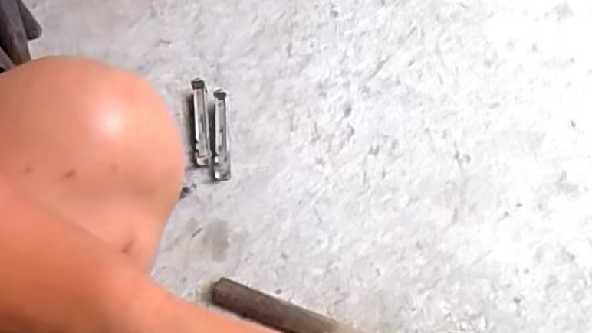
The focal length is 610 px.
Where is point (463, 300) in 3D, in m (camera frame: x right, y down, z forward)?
(0.228, 0.182, 0.826)

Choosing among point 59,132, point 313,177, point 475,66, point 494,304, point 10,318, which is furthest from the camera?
point 475,66

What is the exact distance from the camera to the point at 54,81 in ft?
1.250

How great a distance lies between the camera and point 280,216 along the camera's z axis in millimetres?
880

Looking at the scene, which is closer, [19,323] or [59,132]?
[19,323]

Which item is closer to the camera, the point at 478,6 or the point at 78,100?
the point at 78,100

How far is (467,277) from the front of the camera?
84.1 centimetres

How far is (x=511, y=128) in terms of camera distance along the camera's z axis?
96.9 centimetres

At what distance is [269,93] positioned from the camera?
3.199 feet

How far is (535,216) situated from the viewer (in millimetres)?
897

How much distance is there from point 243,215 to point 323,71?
287mm

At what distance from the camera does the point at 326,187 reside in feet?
2.975

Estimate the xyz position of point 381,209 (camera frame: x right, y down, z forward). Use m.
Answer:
(0.126, 0.063, 0.893)

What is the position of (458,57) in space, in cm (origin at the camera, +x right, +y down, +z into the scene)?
(27.8, -18.8, 102.4)

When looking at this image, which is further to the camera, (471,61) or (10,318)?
(471,61)

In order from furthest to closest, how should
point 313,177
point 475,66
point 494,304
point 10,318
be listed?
point 475,66 > point 313,177 > point 494,304 > point 10,318

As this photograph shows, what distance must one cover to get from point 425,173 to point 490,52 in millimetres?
278

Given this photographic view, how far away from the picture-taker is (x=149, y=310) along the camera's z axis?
297mm

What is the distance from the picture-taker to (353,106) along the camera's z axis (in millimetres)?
979

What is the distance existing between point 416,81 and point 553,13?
319 mm

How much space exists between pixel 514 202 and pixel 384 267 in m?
0.231

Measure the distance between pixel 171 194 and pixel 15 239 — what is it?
16.1 centimetres

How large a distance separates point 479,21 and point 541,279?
1.551 feet
